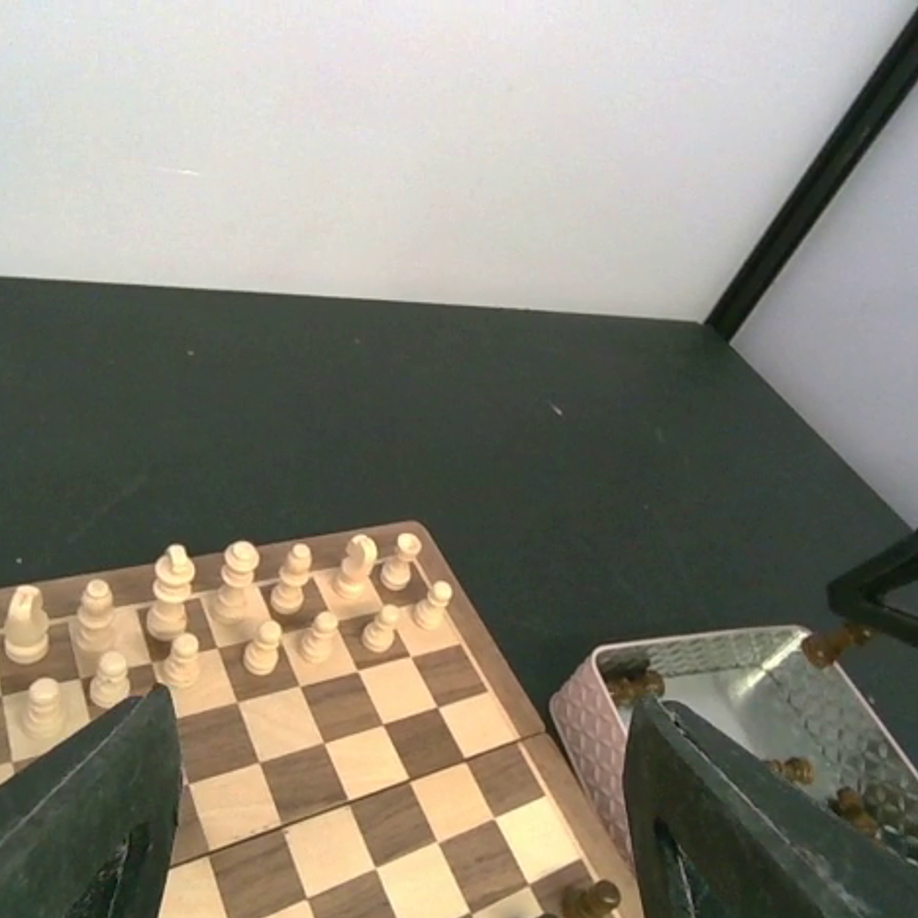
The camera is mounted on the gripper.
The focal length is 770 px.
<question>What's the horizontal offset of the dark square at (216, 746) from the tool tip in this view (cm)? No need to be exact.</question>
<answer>left 8 centimetres</answer>
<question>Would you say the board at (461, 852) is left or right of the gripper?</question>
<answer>right</answer>
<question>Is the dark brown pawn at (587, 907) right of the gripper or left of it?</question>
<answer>right</answer>
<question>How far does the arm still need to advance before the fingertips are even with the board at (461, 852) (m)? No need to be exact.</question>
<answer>0.15 metres</answer>
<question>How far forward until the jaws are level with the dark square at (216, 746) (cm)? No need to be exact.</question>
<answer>17 centimetres</answer>
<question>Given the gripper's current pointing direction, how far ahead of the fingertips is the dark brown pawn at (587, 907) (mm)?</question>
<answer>134 millimetres</answer>
